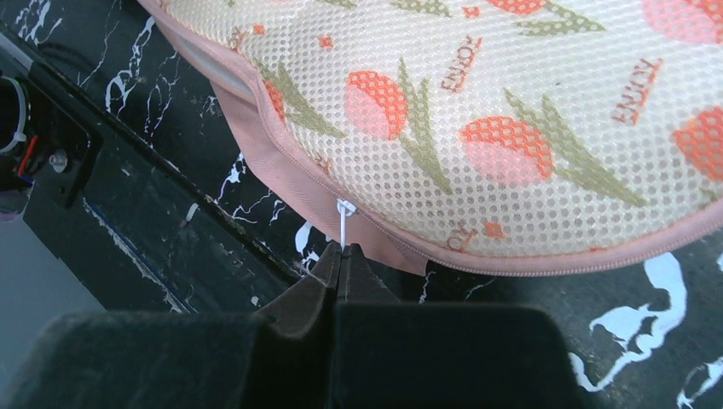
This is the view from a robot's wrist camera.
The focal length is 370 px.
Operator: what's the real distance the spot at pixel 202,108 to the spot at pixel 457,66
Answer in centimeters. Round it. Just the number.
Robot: 18
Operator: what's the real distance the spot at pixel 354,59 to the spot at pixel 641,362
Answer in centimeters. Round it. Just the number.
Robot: 17
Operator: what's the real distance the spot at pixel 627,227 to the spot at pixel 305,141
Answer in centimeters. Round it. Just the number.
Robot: 11
